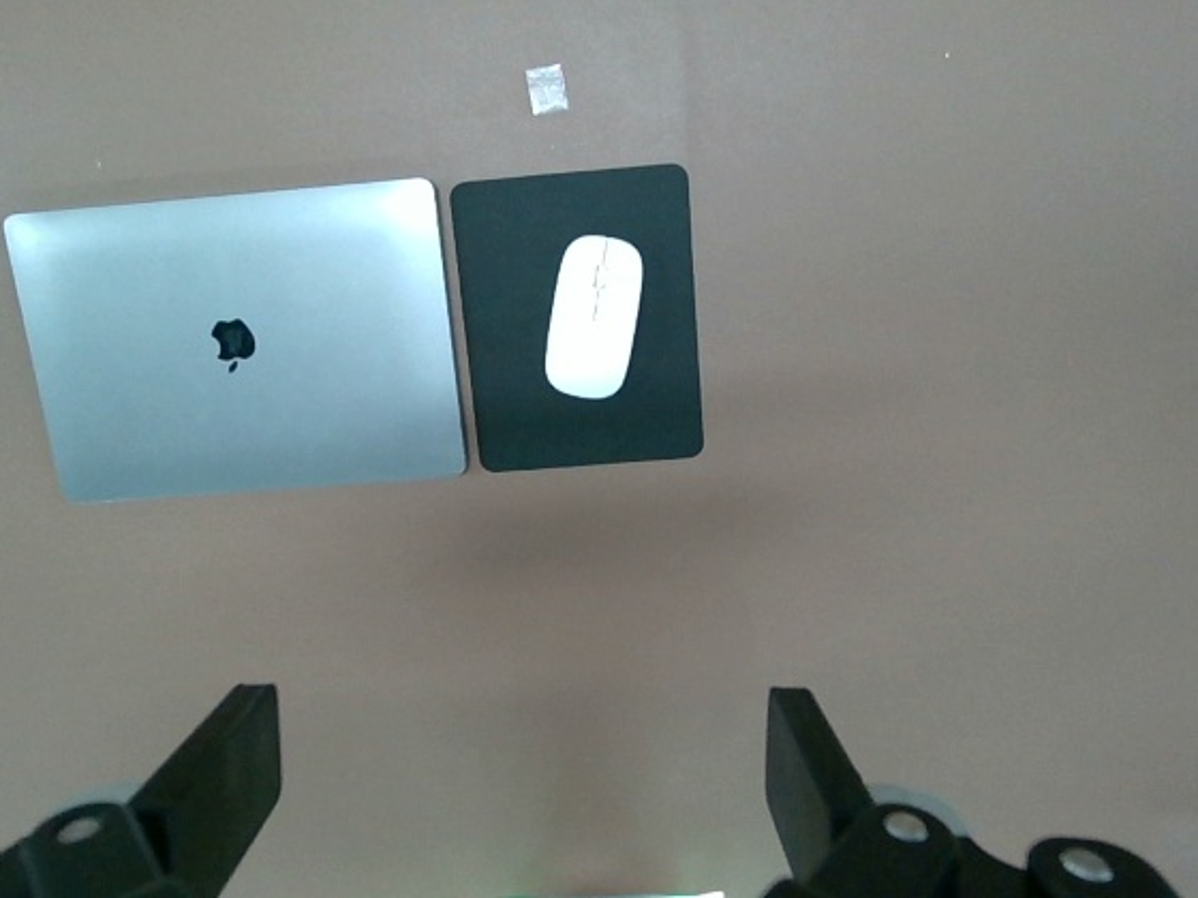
How broad is the laptop at (232, 343)? Answer: That'd be about 21.1 centimetres.
From the laptop at (232, 343), how far is the white mouse at (593, 321)? Answer: Somewhere around 25.8 centimetres.
Figure out the length of the white mouse. Answer: Around 11.3 centimetres long.
Tell me if the white mouse would slide into a 4 centimetres opening without touching the sides. Answer: no
The laptop at (232, 343) — how long is it? Answer: I'd put the laptop at (232, 343) at 30.6 centimetres.
